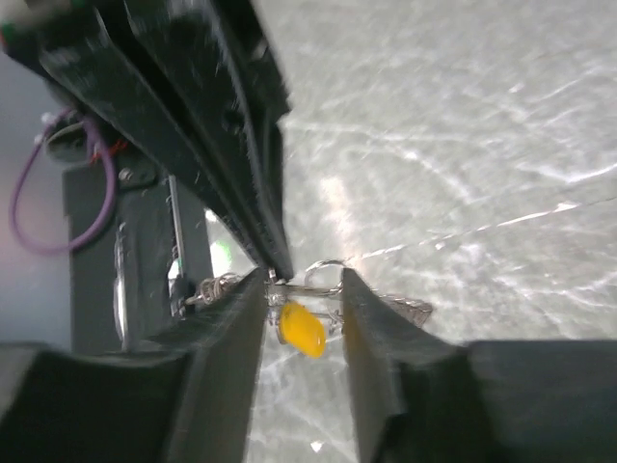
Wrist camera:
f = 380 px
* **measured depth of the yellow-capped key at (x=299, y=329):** 8 inches
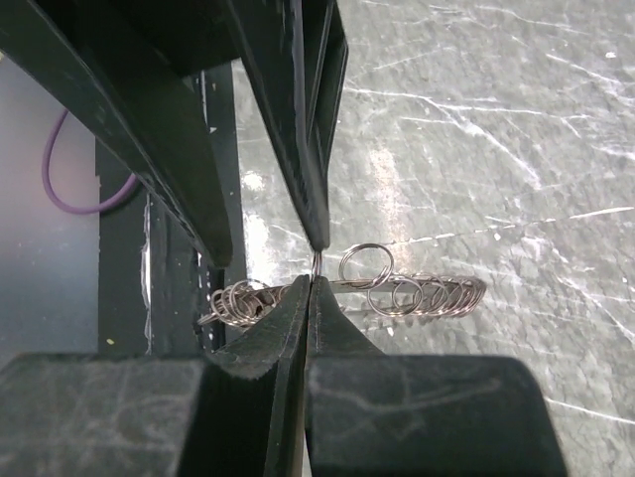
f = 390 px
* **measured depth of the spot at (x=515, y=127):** 17 inches
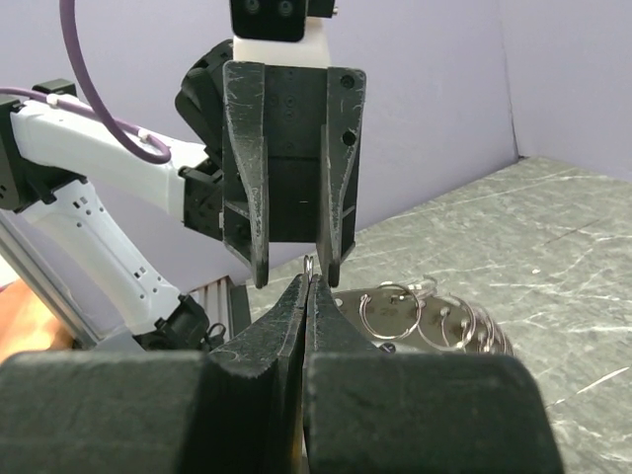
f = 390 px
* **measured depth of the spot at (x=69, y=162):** 14 inches
